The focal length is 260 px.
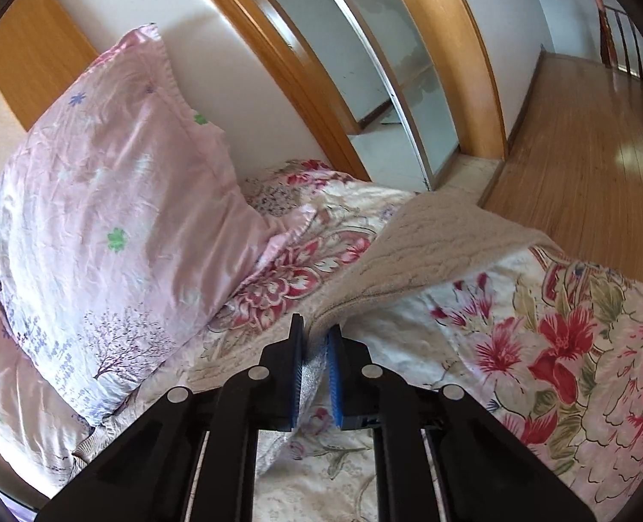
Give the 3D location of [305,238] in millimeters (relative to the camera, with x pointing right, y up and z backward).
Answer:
(-16, 22, -260)

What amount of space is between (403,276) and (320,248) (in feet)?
0.400

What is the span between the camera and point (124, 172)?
19.2 cm

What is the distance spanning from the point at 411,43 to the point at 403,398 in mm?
1381

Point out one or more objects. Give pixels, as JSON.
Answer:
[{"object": "floral bedspread", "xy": [550, 362]}]

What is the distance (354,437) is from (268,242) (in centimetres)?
20.3

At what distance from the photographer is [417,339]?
0.147 metres

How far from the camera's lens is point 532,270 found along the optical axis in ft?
0.421

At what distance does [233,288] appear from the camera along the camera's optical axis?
25.3 centimetres

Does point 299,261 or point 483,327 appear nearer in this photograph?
point 483,327

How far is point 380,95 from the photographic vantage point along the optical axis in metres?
2.096

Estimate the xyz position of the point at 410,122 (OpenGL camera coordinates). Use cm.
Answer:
(39.4, 60.1, -99.1)

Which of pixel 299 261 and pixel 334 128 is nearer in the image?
pixel 299 261

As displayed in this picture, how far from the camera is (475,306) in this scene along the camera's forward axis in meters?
0.140

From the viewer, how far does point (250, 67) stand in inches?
13.33

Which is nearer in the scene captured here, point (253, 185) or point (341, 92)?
point (253, 185)

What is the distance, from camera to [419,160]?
1.112 metres

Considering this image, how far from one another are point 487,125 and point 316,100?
1.105 metres
